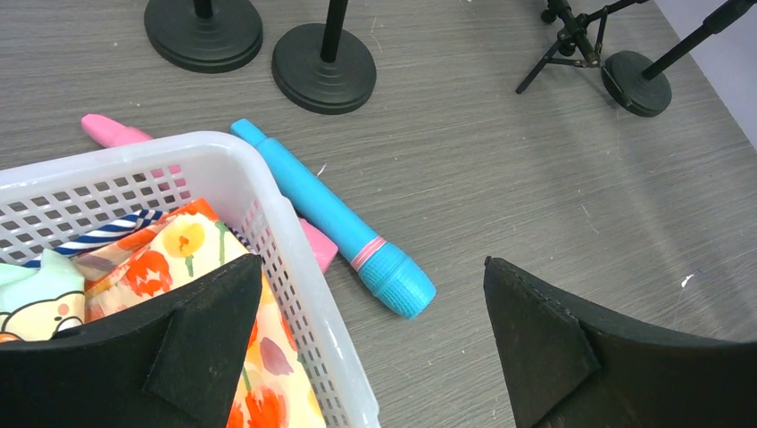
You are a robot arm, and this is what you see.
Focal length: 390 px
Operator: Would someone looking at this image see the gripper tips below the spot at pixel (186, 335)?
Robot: No
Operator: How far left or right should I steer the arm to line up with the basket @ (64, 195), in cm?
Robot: Left by 18.8 cm
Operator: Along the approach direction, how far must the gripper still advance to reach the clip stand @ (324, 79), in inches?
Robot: 11.0 in
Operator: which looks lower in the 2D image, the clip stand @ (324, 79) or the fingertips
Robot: The fingertips
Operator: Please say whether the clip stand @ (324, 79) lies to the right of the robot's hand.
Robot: No
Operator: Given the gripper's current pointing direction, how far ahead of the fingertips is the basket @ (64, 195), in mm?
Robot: 76 mm
